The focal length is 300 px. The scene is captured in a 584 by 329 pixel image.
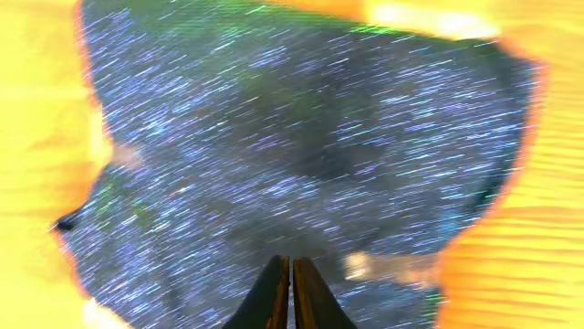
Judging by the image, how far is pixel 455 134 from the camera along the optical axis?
0.180m

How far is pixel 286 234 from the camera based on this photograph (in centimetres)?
20.1

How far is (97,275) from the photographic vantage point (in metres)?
0.225

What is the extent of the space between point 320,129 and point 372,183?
4.8cm

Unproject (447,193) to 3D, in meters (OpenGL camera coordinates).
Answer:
(0.100, -0.019, -0.186)

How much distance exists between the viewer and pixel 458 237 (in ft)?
0.626

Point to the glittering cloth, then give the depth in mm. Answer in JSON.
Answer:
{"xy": [301, 137], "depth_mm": 189}

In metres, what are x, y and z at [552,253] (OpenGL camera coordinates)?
(0.167, -0.057, -0.186)

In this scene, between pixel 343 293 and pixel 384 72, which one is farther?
pixel 343 293

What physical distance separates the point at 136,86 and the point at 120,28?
0.125ft

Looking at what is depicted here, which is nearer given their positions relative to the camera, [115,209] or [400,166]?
[400,166]

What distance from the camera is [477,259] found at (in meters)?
0.192

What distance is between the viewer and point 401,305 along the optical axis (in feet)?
0.663

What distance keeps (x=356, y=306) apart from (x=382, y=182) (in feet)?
0.296

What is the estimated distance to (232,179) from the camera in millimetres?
199

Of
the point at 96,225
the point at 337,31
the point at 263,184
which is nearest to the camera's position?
the point at 337,31

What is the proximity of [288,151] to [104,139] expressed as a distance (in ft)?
0.432

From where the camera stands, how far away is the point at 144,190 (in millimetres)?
207
